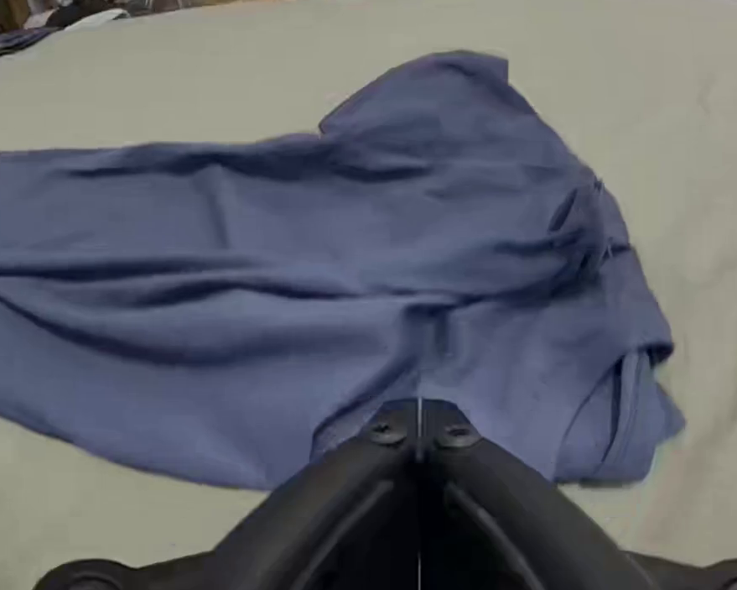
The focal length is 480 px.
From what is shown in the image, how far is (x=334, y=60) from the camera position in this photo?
1.744ft

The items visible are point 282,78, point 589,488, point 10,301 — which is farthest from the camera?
point 282,78

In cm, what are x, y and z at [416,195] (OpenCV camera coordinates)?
(3.2, -6.6, 31.5)

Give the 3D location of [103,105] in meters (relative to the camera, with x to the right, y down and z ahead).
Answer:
(-0.356, -0.229, 0.535)

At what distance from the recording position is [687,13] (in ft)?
1.911

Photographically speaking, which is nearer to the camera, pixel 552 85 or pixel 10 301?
pixel 10 301

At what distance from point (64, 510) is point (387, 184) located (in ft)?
0.935

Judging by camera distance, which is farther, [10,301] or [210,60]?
[210,60]

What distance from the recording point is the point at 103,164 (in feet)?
1.313

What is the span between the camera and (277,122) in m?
0.430

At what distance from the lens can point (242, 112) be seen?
457 millimetres

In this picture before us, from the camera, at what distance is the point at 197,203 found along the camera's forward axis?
13.62 inches

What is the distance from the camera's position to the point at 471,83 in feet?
1.160

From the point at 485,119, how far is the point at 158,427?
30.6 centimetres

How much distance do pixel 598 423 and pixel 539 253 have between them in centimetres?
9.8

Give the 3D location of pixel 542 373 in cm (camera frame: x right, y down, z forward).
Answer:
(7.7, 3.8, 20.6)

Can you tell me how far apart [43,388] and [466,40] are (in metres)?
0.574

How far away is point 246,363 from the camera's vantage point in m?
0.242

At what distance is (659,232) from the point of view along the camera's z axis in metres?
0.270

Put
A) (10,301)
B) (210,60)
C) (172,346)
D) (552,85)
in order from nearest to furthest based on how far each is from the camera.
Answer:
(172,346), (10,301), (552,85), (210,60)

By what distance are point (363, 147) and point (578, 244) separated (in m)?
0.169

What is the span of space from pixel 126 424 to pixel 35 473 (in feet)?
0.215
